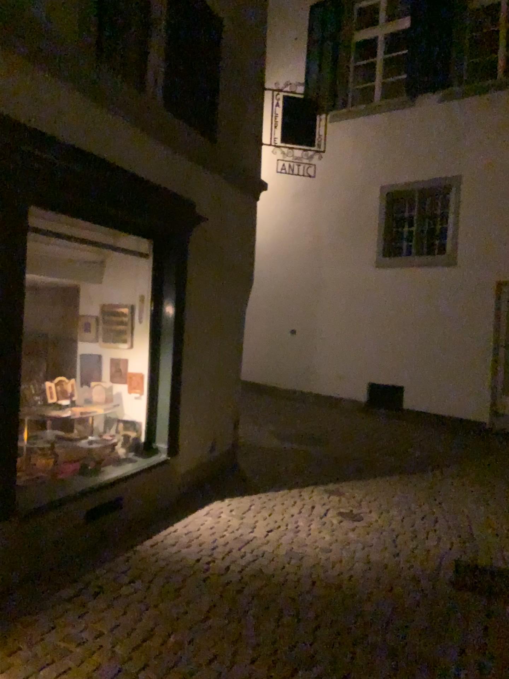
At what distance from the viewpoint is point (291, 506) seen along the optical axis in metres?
4.74

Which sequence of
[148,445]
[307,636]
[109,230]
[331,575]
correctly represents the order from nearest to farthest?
[307,636] → [331,575] → [109,230] → [148,445]

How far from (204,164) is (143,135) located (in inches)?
36.7

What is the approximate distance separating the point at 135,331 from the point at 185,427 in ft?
3.02

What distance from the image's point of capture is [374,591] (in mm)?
3408

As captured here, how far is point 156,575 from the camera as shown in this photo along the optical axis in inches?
131

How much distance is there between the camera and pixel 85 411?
4.55m

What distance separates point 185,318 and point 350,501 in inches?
84.2

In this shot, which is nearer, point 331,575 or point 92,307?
point 331,575

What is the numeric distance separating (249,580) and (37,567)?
121cm

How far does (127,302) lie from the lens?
4.66 m

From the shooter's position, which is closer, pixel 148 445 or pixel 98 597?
pixel 98 597

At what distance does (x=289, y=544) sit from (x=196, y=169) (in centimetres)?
303

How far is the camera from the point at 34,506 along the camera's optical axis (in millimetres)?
3223

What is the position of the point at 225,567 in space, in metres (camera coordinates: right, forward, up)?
(-0.18, 3.54, -1.47)

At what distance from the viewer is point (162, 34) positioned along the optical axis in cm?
425

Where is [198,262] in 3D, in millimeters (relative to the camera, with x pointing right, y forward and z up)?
(-464, 4836, 590)

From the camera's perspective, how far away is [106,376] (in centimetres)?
469

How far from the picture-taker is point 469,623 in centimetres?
316

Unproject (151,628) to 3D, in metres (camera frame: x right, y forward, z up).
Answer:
(-0.50, 2.79, -1.45)

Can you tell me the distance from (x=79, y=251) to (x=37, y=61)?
165cm

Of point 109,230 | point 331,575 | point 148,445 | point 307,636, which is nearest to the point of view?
point 307,636
